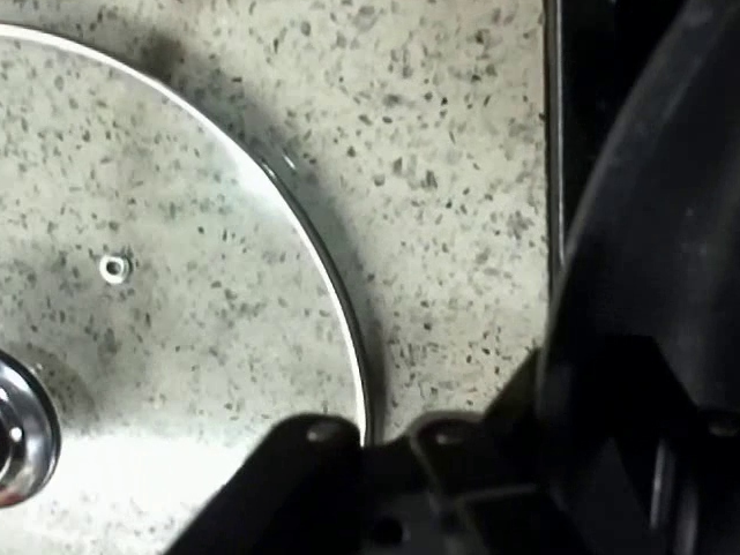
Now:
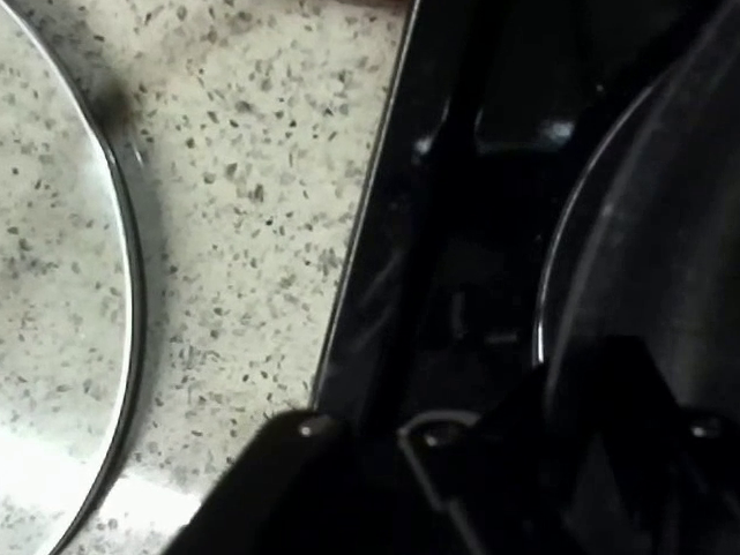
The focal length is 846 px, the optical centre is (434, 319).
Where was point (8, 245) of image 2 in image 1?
[216, 298]
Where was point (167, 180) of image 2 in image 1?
[341, 194]
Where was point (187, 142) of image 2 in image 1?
[348, 152]
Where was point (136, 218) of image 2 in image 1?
[323, 239]
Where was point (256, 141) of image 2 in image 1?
[414, 130]
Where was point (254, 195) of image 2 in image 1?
[427, 183]
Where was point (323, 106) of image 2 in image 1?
[469, 74]
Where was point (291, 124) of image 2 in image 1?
[442, 101]
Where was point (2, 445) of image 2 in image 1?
hidden
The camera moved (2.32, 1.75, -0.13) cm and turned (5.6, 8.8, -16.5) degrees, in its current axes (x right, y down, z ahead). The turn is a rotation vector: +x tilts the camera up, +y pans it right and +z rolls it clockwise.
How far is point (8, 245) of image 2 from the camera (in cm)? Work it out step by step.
Match in image 1: (216, 298)
Lens distortion: small
With the camera's turn undone = (216, 298) rotated by (-5.6, -8.8, 16.5) degrees = (77, 297)
Shift in x = 77 − 8 = 69 px
Pixels from centre = 77 − 434 = -357 px
Depth = (focal length × move right − pixels from centre × move ahead) / shift = (846 × 2.32 − (-357) × (-0.13)) / 69 = (1962.72 − 46.41) / 69 = 1916.31 / 69 = 27.8 cm
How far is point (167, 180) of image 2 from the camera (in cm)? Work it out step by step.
Match in image 1: (341, 194)
Lens distortion: small
With the camera's turn undone = (341, 194) rotated by (-5.6, -8.8, 16.5) degrees = (238, 234)
Shift in x = 238 − 167 = 71 px
Pixels from centre = 238 − 434 = -196 px
Depth = (focal length × move right − pixels from centre × move ahead) / shift = (846 × 2.32 − (-196) × (-0.13)) / 71 = (1962.72 − 25.48) / 71 = 1937.24 / 71 = 27.3 cm
